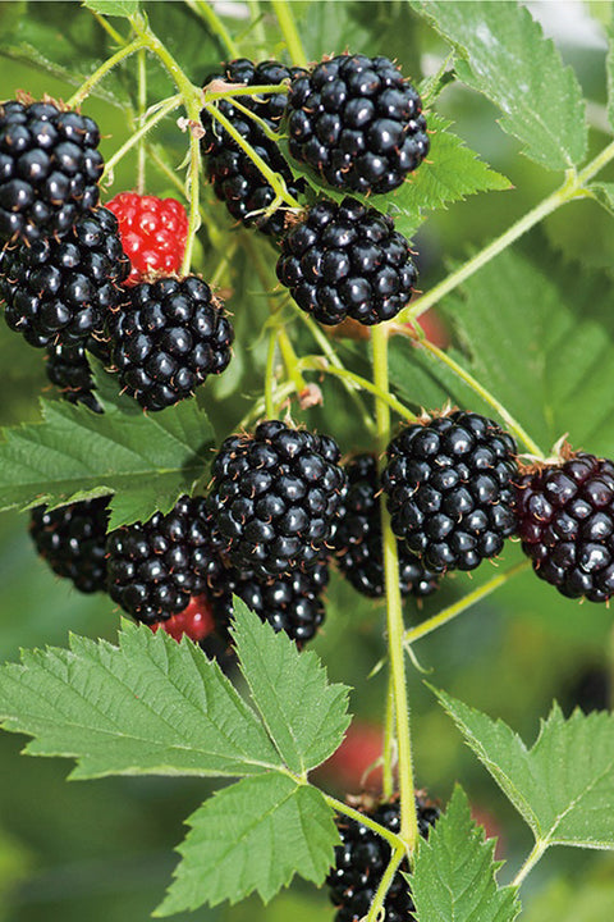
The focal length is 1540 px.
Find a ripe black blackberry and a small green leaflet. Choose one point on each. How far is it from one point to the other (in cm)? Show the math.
Ripe black blackberry: pixel (234, 160), depth ≈ 25.9 cm
Small green leaflet: pixel (252, 843), depth ≈ 23.3 cm
Difference in the image plane ≈ 10.8 cm
Depth difference = 25.9 − 23.3 = 2.6 cm
Distance = √(difference in the image plane² + depth difference²) = √(10.8² + 2.6²) = 11.1 cm
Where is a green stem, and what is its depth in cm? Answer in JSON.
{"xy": [394, 607], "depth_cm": 27.2}
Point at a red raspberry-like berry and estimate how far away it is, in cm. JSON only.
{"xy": [150, 233], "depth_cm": 26.7}
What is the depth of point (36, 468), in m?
0.28
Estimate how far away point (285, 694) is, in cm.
25.2
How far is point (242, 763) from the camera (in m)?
0.25
